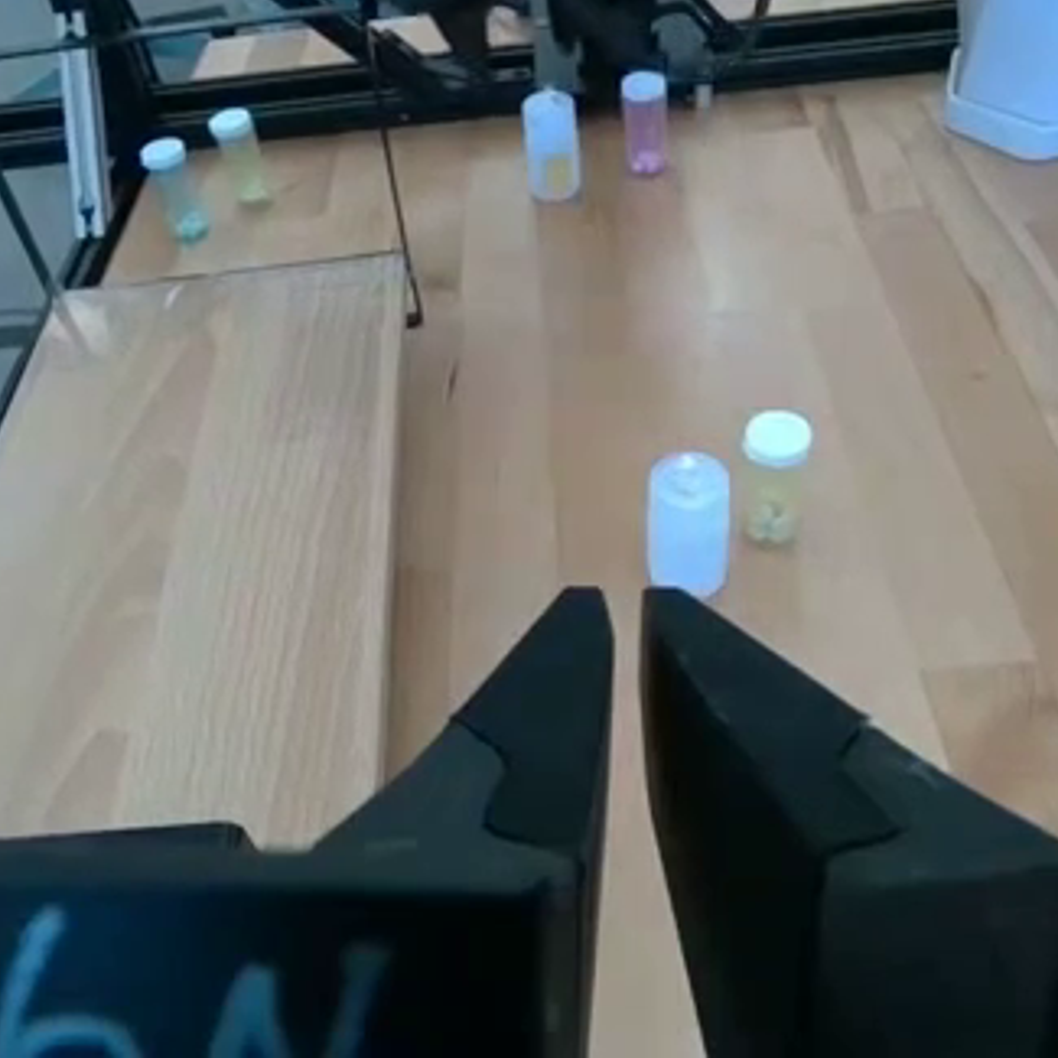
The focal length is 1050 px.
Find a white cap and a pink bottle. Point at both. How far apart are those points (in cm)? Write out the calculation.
White cap: at (776, 434), depth ~ 43.1 cm
Pink bottle: at (639, 83), depth ~ 66.5 cm
Offset across the image ~ 23.2 cm
Depth offset = 66.5 - 43.1 = 23.4 cm
Distance = sqrt(offset across the image**2 + depth offset**2) = sqrt(23.2**2 + 23.4**2) = 33.0 cm
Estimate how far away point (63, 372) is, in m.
0.538
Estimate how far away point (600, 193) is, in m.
0.684
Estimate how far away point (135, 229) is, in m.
0.720
